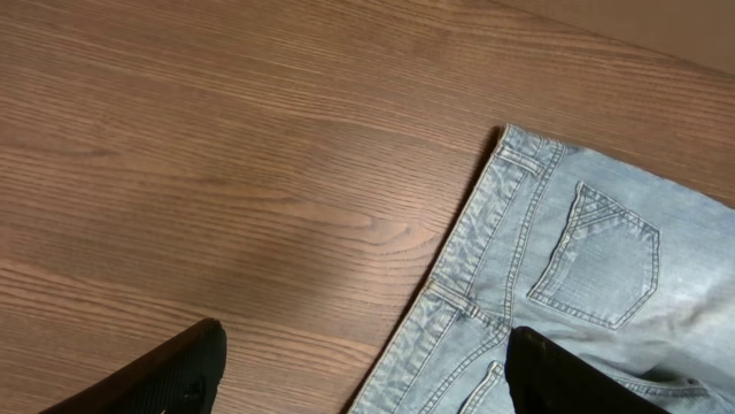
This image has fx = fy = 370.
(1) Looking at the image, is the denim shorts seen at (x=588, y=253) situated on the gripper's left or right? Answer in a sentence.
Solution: For the denim shorts, it's right.
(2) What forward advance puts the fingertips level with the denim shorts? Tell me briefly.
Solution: 26.1 cm ahead.
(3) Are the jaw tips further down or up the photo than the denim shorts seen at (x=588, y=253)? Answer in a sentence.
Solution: In the photo, the jaw tips appear further down.
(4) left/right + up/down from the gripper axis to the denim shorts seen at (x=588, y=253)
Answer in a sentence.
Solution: Move the gripper 23.2 cm right and 14.4 cm down.
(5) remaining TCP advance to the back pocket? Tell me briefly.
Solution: Still 24.7 cm.
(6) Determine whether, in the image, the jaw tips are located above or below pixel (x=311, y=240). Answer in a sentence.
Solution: The jaw tips appear below pixel (x=311, y=240) in the image.
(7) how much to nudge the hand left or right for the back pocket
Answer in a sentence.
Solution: It's 24.3 cm right.
